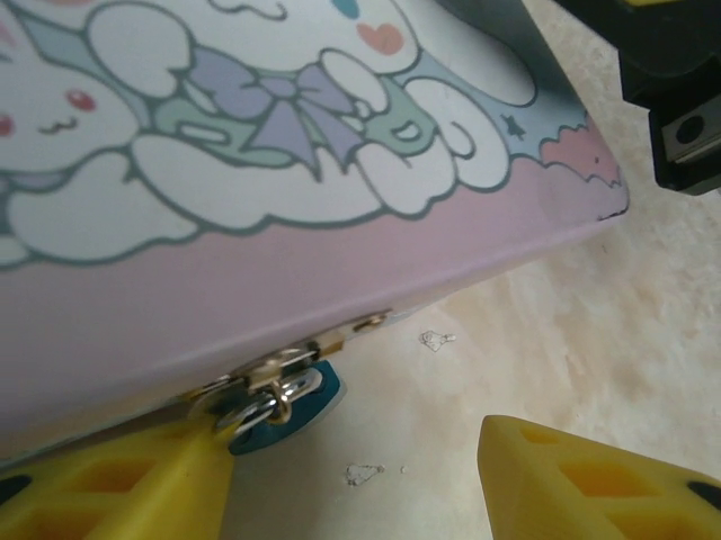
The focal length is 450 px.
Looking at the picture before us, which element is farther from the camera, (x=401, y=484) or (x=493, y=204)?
(x=401, y=484)

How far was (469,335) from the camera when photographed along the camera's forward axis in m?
0.162

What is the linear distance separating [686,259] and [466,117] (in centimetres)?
32.1

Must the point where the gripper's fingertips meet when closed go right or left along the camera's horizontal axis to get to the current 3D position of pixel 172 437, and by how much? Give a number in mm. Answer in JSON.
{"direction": "left", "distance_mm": 33}

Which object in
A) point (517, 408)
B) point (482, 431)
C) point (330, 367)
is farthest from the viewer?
point (517, 408)

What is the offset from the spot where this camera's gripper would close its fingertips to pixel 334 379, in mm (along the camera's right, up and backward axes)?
(-6, 5, -29)

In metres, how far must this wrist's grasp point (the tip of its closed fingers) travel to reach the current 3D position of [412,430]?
0.044

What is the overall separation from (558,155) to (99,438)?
10.8cm

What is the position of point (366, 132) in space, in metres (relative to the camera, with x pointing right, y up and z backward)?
(0.002, 0.020, -0.062)

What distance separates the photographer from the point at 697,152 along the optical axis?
3.76 inches

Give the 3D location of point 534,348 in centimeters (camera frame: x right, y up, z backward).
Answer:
(7.3, -3.0, -17.9)

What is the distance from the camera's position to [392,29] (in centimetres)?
7.1

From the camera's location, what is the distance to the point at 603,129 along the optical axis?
12.78 inches

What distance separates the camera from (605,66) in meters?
0.392

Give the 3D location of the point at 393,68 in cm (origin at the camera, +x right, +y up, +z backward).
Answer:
(0.6, 3.2, -6.8)

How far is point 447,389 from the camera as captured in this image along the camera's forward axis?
146 mm

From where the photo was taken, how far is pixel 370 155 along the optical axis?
2.39 inches

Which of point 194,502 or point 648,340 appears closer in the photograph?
point 194,502

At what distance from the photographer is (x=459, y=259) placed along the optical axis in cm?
6.2

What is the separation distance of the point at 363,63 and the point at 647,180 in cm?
34.7

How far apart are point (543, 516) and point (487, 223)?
0.044 meters

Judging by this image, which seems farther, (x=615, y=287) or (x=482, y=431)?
(x=615, y=287)

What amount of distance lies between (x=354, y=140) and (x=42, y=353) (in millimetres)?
43

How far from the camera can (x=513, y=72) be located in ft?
0.277

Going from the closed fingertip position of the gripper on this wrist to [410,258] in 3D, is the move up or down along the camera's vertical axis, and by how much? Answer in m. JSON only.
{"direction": "up", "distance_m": 0.036}

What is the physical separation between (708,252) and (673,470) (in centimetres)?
35.6

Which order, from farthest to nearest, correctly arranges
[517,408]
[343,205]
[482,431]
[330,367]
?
1. [517,408]
2. [330,367]
3. [482,431]
4. [343,205]
